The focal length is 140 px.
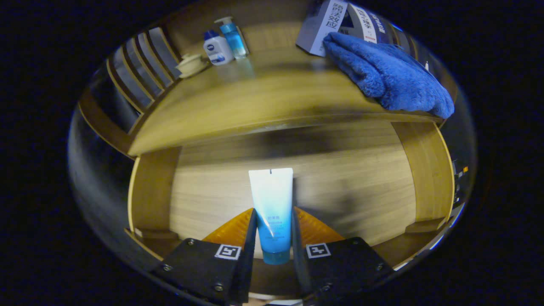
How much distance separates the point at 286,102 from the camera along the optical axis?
0.371 ft

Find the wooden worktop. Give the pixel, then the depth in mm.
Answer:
[255, 101], 122 mm

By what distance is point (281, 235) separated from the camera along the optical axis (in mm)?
119

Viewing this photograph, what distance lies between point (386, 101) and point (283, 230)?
175mm

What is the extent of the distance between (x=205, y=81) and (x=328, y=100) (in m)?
0.223

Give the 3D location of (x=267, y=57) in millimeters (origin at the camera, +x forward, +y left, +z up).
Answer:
(214, 17, 242)

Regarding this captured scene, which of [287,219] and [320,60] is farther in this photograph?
[320,60]

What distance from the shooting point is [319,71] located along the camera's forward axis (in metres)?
0.143

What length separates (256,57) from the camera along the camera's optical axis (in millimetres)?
228

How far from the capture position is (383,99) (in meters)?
0.091

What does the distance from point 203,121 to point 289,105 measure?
8.5 centimetres

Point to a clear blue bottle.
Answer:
[233, 39]

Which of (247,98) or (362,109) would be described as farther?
(247,98)

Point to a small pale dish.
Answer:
(191, 64)

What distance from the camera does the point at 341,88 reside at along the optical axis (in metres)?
0.116

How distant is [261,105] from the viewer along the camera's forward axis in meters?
0.117

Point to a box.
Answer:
(323, 27)

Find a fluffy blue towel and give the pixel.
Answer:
[388, 75]

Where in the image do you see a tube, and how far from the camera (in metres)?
(272, 212), 0.122 metres

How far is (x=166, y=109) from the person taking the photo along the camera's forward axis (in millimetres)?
172

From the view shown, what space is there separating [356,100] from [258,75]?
0.132m

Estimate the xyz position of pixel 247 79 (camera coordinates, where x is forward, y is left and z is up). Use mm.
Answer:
(156, 37, 121)

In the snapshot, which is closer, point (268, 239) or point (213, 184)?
point (268, 239)
